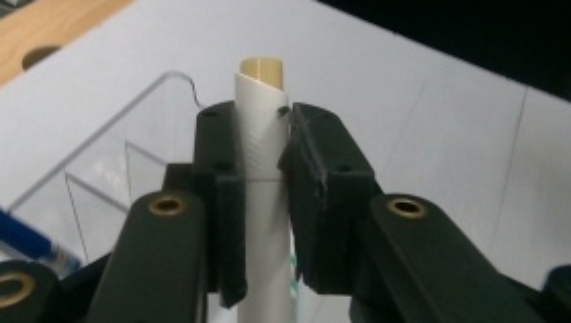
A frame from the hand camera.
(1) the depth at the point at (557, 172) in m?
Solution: Somewhere near 0.417 m.
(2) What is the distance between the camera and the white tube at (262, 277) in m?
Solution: Depth: 0.093 m.
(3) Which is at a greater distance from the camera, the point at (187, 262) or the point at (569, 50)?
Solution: I'd go with the point at (569, 50).
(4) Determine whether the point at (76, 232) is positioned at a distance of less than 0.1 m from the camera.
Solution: no
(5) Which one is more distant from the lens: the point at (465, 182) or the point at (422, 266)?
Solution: The point at (465, 182) is the farther one.
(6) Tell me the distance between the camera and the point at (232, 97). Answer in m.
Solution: Somewhere near 0.394 m.
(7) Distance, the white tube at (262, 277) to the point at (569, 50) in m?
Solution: Roughly 1.081 m.
